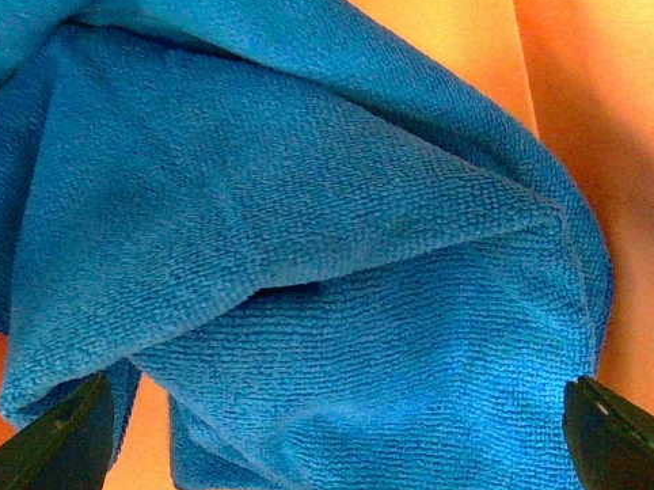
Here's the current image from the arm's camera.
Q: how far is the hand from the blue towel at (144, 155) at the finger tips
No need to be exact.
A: 3 in
